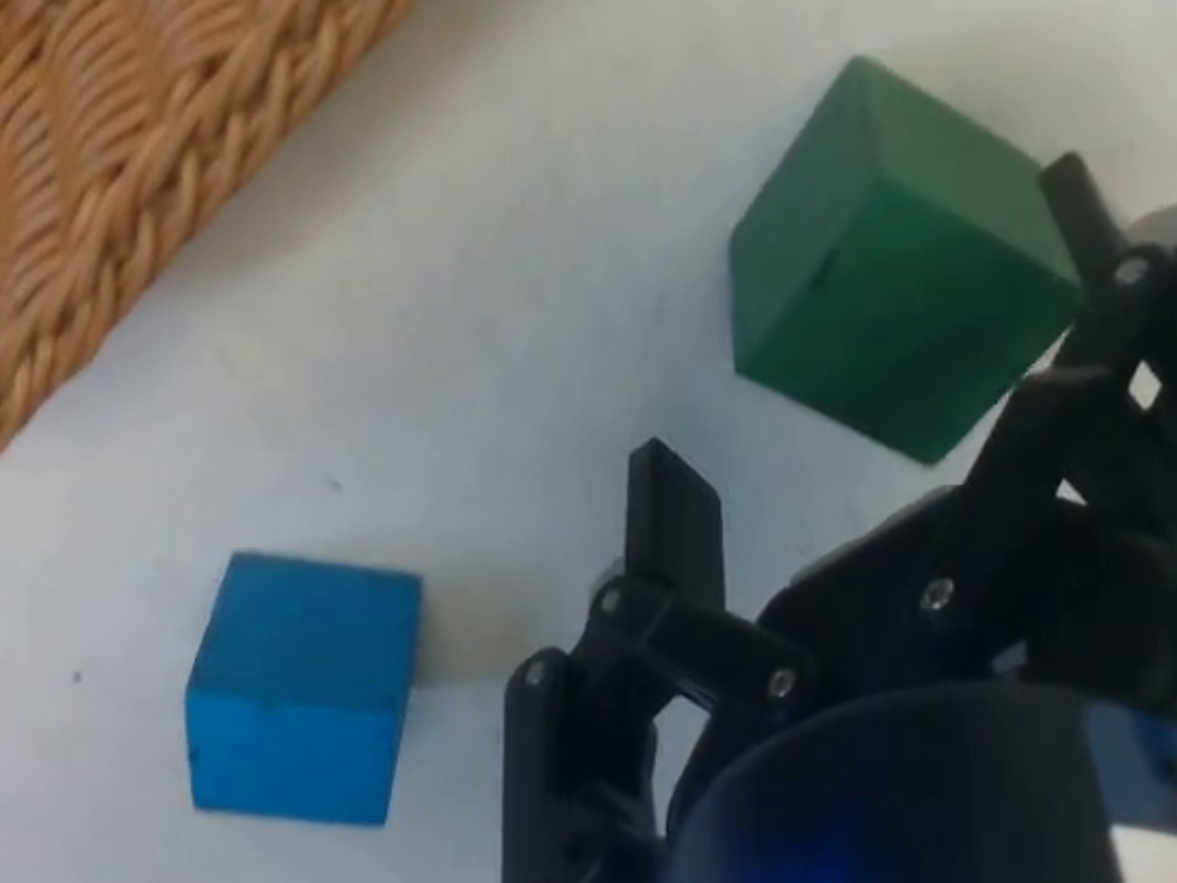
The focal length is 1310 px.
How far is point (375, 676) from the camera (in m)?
0.33
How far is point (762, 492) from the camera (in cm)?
33.8
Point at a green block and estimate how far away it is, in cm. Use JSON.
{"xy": [896, 291], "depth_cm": 23.9}
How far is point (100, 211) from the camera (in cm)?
21.5
